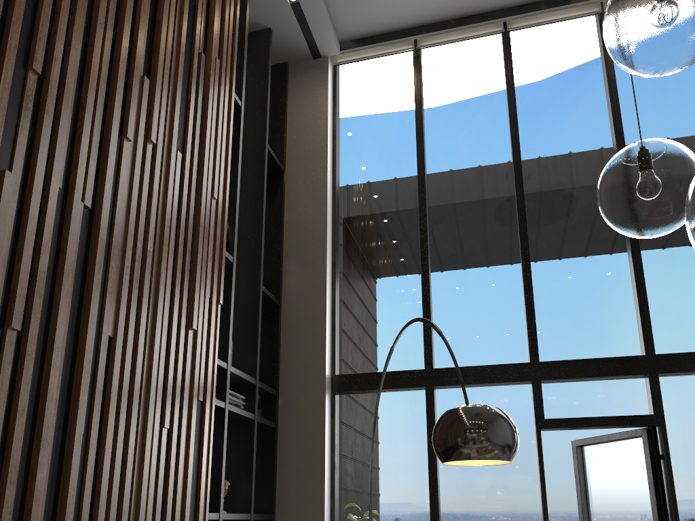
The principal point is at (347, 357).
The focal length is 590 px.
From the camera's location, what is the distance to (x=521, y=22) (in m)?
5.59

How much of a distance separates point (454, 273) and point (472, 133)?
55.3 inches

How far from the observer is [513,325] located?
5.03m

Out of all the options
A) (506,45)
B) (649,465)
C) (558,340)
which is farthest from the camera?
(506,45)

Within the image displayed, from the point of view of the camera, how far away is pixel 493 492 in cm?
473

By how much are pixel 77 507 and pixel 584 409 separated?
3.76 metres

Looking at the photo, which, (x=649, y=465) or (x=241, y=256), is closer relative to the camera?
(x=649, y=465)

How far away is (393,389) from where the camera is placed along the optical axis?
199 inches

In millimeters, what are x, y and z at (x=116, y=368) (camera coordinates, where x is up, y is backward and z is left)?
(-52, -2692, 1047)

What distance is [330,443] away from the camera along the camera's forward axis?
5.04m

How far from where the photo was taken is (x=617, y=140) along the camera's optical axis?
5097 millimetres

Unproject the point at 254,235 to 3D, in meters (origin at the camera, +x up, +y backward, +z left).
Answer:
(1.03, -5.02, 0.78)

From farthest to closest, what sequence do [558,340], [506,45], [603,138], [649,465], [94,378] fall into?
[506,45], [603,138], [558,340], [649,465], [94,378]

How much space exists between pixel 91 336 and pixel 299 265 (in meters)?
3.03

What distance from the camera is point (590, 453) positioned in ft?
16.8

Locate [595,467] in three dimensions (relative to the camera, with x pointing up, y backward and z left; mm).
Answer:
(-939, -5041, -2105)

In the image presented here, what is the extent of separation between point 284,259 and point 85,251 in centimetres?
295

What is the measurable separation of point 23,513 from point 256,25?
5.01 m

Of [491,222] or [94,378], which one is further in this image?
[491,222]

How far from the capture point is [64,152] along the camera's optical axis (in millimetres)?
2497

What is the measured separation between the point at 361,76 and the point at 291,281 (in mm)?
2399

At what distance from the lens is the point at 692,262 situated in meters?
4.78

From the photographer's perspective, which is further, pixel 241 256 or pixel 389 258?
pixel 389 258
